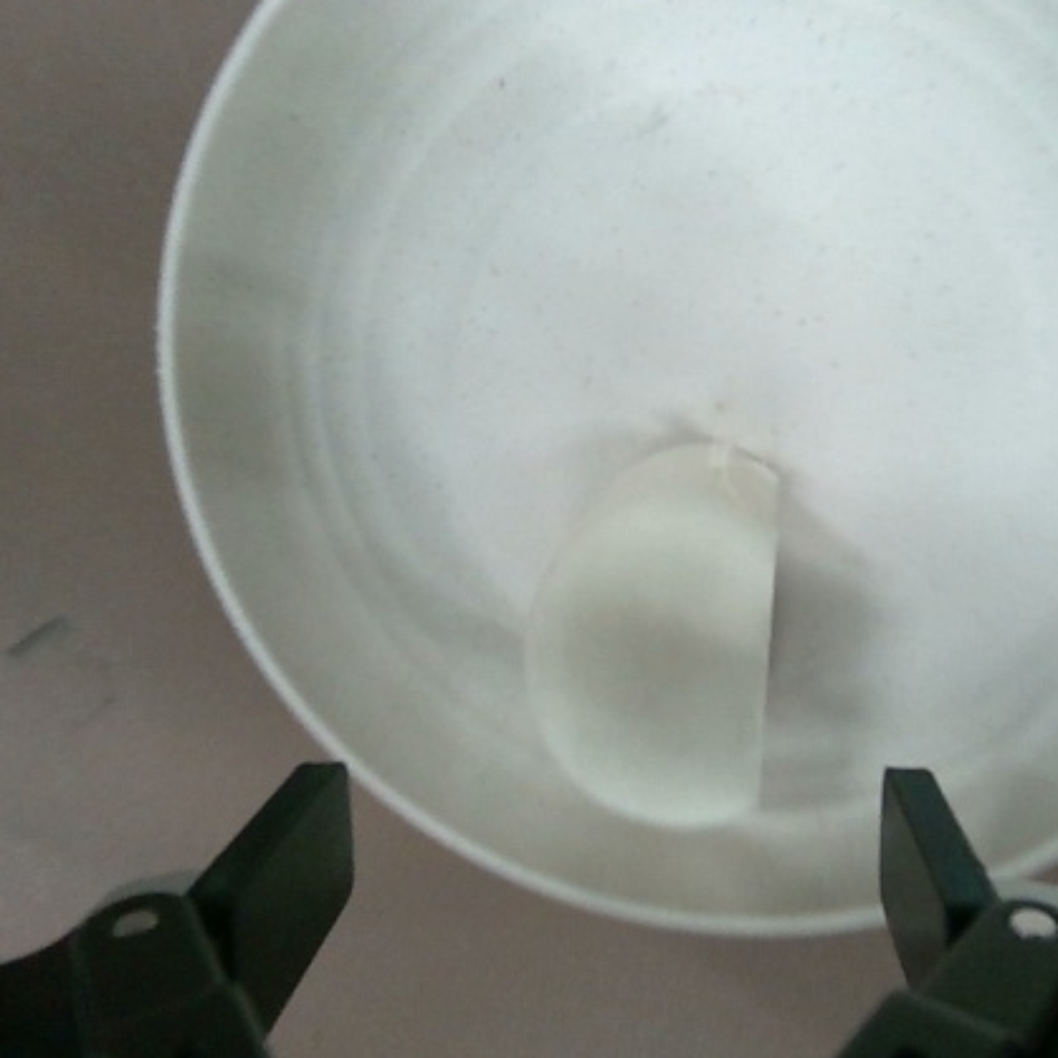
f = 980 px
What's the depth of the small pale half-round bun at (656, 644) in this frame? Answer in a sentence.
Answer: It's roughly 6.4 inches from the lens.
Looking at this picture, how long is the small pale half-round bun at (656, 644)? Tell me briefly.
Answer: Maybe 2.6 inches.
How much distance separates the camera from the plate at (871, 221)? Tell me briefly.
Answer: Somewhere near 6.7 inches.
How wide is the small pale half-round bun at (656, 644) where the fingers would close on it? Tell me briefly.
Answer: Maybe 1.6 inches.
